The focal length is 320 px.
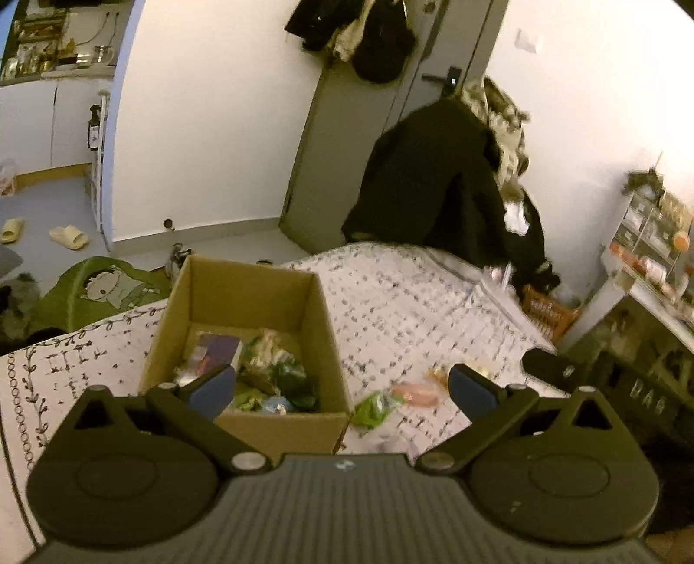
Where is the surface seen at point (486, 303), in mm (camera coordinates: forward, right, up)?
(596, 283, -28)

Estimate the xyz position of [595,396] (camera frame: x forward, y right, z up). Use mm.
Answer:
(69, 74, -31)

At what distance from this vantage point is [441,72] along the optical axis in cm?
96.0

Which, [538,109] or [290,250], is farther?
[290,250]

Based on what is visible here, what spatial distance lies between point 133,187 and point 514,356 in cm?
131.2

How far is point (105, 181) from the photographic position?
3.238 feet

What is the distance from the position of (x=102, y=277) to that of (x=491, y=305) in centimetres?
123.3

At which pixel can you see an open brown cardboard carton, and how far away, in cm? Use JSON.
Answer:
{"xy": [243, 303], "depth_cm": 36.6}

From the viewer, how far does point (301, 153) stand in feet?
4.938

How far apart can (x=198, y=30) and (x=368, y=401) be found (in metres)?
1.278

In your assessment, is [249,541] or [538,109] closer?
[249,541]

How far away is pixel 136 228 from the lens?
110.9cm

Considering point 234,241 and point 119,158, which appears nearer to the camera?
point 119,158

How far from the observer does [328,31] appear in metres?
0.969

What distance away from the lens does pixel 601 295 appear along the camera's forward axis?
49.4cm

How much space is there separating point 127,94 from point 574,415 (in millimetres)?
1284

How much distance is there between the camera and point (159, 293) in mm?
999

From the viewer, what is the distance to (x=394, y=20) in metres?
0.924
